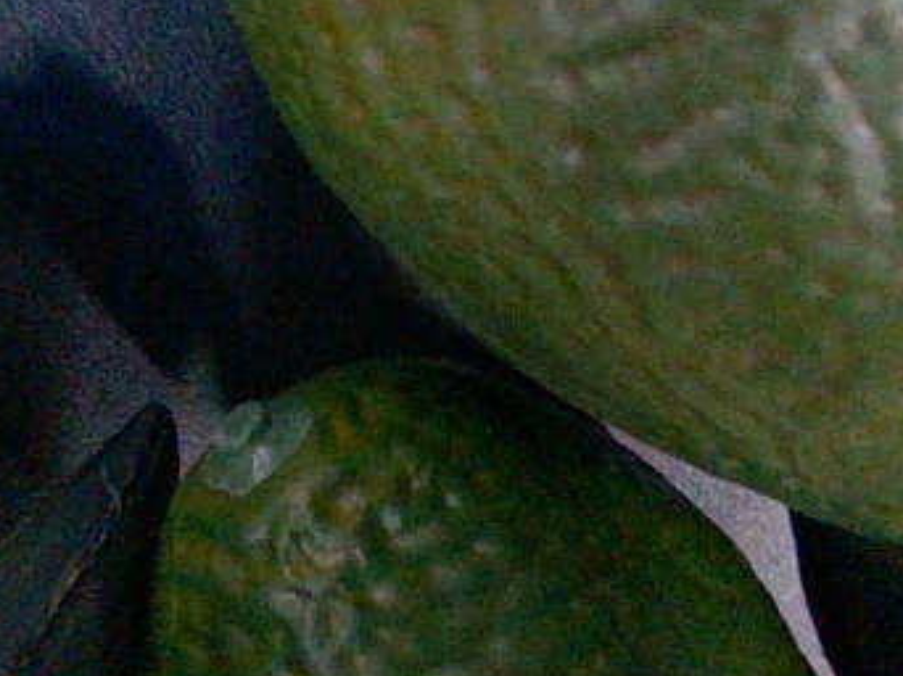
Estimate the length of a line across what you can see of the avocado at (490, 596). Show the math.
Actual size ≈ 4.7 cm
Endpoints: (154, 596), (767, 596)
Apparent size = 767 - 154 = 613 px
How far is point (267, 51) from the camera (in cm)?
6.1
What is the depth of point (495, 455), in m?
0.079
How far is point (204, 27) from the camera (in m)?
0.098
